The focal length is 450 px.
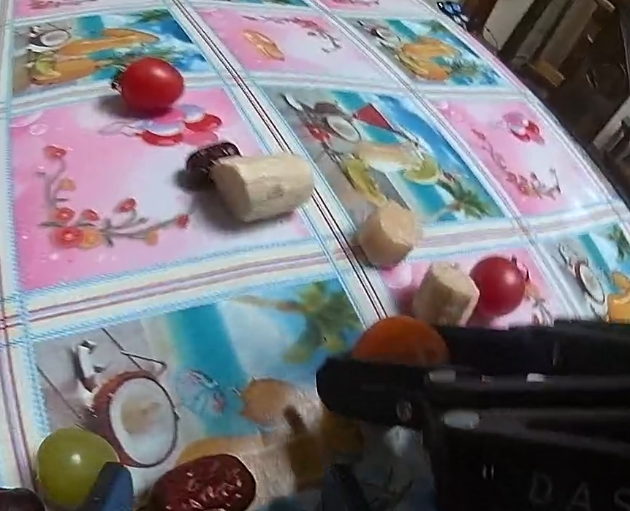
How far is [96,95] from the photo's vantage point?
0.23 metres

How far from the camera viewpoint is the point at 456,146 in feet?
1.03

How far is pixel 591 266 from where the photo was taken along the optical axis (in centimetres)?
29.0

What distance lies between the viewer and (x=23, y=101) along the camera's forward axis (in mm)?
210

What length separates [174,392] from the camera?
0.461 feet

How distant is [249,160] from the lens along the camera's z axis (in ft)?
0.60

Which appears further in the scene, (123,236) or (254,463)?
(123,236)

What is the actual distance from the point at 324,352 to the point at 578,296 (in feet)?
0.65

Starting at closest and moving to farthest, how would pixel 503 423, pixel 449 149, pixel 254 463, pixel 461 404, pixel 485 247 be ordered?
pixel 503 423, pixel 461 404, pixel 254 463, pixel 485 247, pixel 449 149

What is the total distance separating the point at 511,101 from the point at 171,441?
41.4 centimetres

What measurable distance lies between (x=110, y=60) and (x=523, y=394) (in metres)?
0.29

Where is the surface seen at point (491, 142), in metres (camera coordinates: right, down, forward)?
(0.142, -0.095, 0.336)

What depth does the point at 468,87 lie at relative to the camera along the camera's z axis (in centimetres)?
38.4

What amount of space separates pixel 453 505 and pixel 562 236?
278 millimetres

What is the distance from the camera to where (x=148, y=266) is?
6.61 inches

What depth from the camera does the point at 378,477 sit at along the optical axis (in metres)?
0.15

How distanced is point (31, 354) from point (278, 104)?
201mm

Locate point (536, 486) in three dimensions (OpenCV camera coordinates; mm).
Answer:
(40, 36, 64)

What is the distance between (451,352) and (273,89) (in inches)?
7.81

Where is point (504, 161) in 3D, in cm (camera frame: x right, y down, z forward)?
(14.8, -7.8, 32.6)

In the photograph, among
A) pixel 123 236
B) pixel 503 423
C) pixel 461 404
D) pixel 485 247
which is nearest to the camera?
pixel 503 423

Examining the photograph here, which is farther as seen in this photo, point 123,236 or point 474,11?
point 474,11
